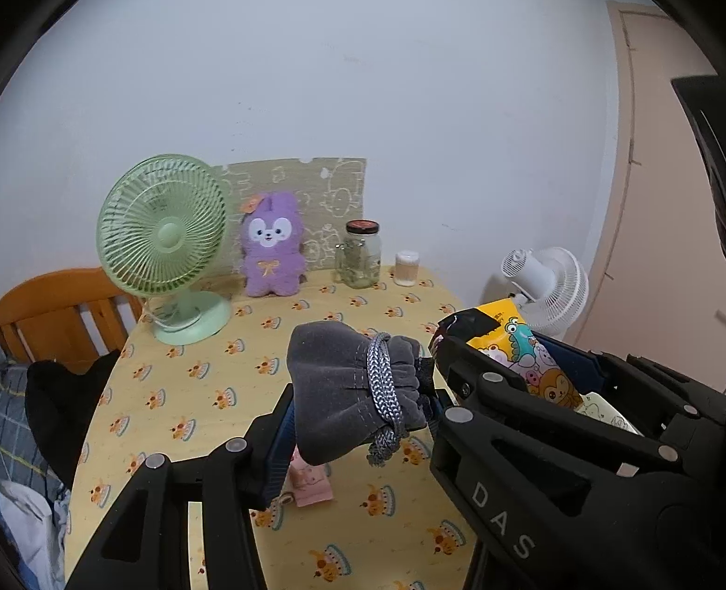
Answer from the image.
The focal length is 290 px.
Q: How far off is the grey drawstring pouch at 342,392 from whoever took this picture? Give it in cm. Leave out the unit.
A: 9.5
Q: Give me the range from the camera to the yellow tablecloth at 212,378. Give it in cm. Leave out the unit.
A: 38.1
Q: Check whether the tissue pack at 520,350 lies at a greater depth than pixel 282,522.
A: no
